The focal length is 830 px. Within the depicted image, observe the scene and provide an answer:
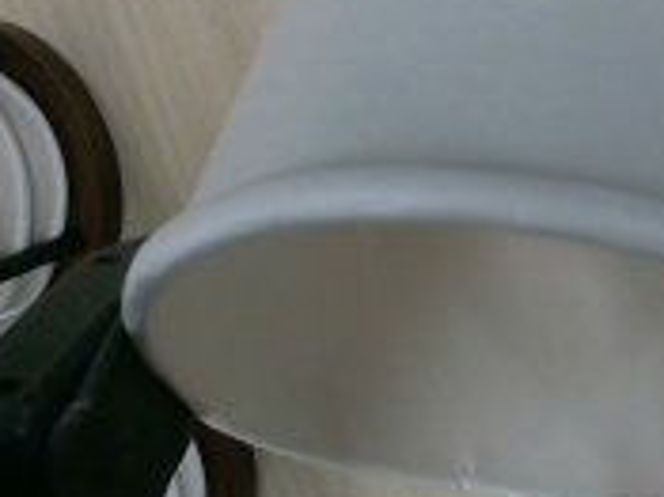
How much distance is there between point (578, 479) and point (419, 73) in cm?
6.4

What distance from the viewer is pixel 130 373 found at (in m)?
0.083

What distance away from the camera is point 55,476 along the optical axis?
0.230 ft

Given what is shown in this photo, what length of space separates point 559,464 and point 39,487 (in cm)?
6.2

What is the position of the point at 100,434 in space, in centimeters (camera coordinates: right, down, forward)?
(-2.0, 1.7, 7.7)

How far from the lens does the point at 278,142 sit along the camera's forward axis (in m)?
0.061

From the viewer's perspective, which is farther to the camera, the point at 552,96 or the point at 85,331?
the point at 85,331

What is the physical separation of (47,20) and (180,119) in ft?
0.183

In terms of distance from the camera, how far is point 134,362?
0.084 m

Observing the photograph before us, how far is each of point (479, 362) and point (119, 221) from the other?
18.5cm

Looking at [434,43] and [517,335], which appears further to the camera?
[517,335]

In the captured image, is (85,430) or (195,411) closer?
(85,430)

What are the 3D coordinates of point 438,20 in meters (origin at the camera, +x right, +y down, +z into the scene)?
(0.008, -0.017, 0.060)

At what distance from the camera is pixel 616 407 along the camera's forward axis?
3.90 inches

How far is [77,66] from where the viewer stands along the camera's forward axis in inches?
10.46

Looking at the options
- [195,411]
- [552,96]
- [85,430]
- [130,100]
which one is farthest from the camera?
[130,100]

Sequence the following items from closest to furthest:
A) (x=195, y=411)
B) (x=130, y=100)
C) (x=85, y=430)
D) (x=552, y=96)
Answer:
(x=552, y=96)
(x=85, y=430)
(x=195, y=411)
(x=130, y=100)

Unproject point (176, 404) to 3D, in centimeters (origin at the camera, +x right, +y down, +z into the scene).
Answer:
(-1.7, 1.7, 9.4)

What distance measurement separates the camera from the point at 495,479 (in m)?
0.105

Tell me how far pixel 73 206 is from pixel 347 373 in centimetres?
18.1

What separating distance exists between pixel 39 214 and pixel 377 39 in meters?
0.213

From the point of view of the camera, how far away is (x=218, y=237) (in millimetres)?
61

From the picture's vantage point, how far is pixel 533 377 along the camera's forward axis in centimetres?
10.7
